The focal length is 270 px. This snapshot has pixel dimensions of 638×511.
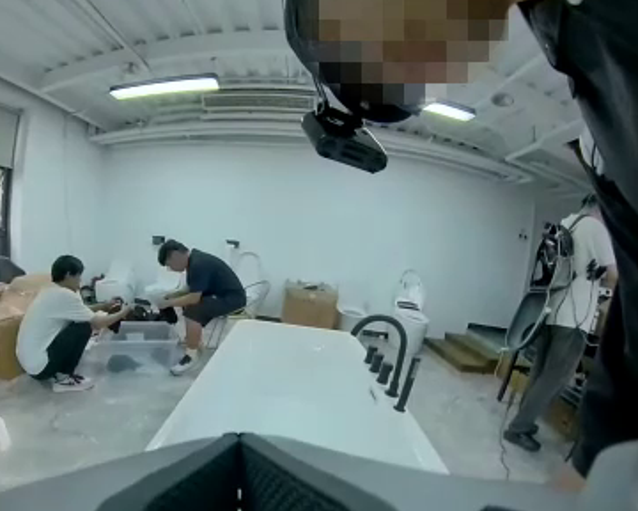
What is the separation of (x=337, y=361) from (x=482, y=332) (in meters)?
3.530

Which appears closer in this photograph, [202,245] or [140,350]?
[140,350]

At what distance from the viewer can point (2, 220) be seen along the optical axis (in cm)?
175.5

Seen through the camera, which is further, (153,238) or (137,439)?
(153,238)

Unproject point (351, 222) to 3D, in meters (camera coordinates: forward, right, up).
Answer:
(3.718, 0.437, 0.435)

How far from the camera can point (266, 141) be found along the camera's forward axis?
3.568 meters

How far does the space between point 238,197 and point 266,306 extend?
5.066 feet

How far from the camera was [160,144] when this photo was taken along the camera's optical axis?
3394 mm

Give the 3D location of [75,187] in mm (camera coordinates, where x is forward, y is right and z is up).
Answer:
(2697, -3209, 1114)

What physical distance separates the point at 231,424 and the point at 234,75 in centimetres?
321.0

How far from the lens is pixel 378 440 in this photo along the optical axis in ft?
2.357

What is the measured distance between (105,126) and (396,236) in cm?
439.9

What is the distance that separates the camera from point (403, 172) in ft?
12.401

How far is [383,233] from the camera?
148.31 inches

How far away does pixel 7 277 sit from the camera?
142.7cm

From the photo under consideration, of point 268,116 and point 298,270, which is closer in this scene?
point 268,116

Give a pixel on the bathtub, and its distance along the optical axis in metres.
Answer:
(284, 387), 0.923 metres

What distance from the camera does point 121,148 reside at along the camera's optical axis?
10.877 feet
